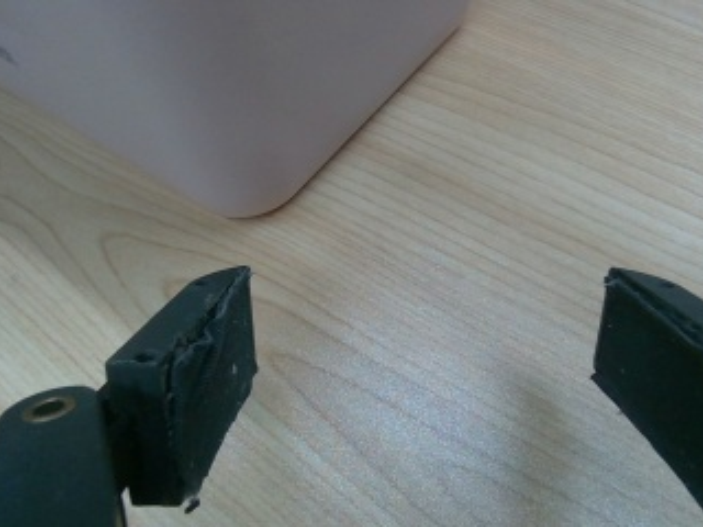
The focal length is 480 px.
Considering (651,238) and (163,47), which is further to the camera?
(651,238)

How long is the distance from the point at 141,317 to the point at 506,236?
11.0 centimetres

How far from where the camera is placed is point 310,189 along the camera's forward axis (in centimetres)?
16.0

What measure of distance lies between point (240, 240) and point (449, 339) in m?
0.071

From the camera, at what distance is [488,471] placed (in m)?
0.112

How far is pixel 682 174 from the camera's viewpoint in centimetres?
15.3

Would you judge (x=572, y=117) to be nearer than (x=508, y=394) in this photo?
No

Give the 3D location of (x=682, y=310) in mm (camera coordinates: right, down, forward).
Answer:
(51, 7, 70)

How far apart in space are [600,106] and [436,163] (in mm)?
69

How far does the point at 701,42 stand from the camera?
186 mm

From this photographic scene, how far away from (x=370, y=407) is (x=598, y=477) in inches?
2.25

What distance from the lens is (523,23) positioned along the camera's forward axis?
0.199 metres

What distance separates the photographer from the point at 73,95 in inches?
5.74

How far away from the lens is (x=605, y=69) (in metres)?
0.181

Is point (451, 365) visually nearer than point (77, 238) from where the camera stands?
Yes

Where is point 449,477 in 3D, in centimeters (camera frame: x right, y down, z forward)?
(2.3, 5.1, 11.2)

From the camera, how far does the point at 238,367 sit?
0.090 metres
